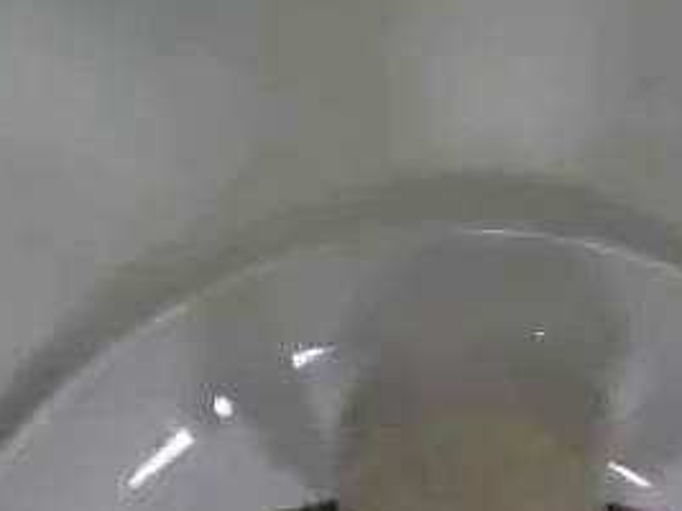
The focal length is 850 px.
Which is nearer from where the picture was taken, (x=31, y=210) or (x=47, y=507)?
(x=47, y=507)

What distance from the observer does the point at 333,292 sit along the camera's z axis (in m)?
0.244

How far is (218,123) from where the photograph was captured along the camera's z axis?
0.269m

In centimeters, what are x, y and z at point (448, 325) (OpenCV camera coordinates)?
(3.1, 2.1, 24.4)

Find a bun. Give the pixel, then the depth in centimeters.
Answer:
(471,491), 23.0 centimeters

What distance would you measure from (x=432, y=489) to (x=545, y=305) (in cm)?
6.2

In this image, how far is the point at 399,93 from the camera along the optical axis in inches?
10.59

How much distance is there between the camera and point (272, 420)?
0.787ft

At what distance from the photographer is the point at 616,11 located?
271 millimetres

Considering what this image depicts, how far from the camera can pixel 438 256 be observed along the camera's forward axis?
0.245m

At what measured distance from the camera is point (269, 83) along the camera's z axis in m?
0.272

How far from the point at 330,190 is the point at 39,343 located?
9.7 centimetres

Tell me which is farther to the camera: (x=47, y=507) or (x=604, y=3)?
(x=604, y=3)

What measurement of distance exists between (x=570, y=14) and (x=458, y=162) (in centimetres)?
6.1

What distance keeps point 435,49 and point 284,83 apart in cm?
4.8

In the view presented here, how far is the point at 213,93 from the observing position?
272mm

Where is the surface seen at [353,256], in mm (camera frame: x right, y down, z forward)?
(4, 1, 245)
